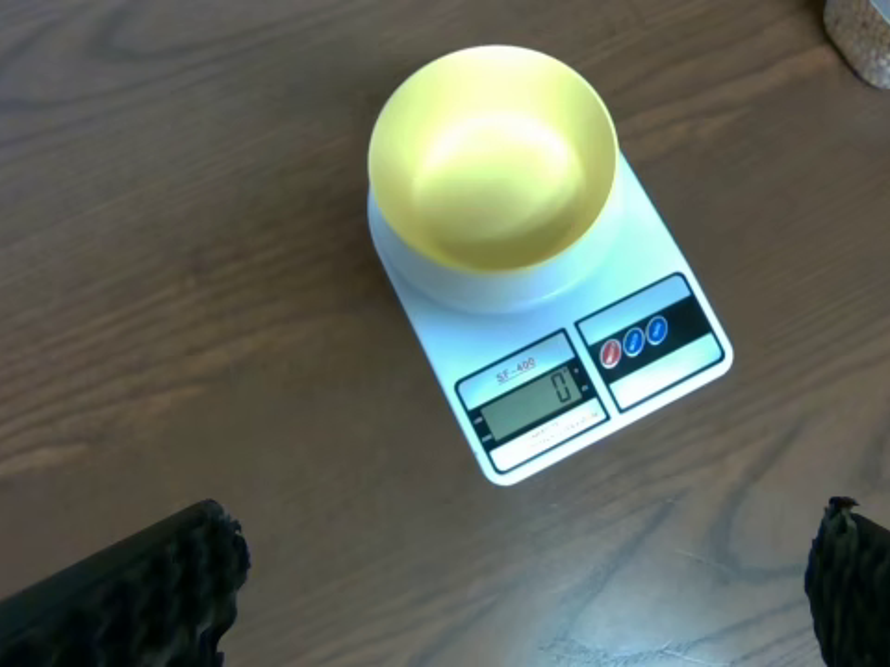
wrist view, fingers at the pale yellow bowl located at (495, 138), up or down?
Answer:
That's a move up.
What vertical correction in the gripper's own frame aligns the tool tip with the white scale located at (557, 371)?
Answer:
Move the gripper 0.090 m down.
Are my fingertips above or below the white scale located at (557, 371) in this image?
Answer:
In the image, the fingertips are below the white scale located at (557, 371).
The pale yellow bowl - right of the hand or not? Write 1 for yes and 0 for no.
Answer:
0
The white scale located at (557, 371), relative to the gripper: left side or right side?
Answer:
Going by the photo, right.
